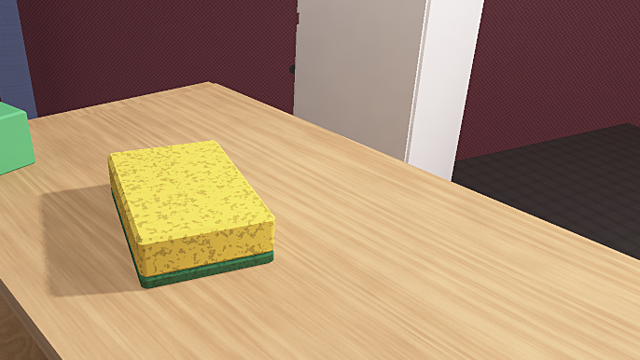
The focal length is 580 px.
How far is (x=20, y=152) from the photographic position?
35.9cm

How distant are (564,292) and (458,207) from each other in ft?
0.283

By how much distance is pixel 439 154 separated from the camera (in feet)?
2.793

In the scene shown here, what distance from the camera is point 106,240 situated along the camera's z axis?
29.6 cm

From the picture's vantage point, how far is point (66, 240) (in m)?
0.294

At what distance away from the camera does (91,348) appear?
22.6cm

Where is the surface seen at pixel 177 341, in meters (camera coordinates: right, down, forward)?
(-0.058, 0.066, 0.233)

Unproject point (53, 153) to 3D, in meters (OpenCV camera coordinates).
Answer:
(-0.180, -0.018, 0.386)

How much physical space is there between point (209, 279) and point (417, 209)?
0.136 metres

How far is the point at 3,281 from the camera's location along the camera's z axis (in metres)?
0.260

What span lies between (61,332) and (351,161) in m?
0.224

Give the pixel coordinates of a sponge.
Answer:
(188,213)

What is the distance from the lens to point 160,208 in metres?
0.275

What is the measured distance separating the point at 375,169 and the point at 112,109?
0.225 metres

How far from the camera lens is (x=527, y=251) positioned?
12.22 inches
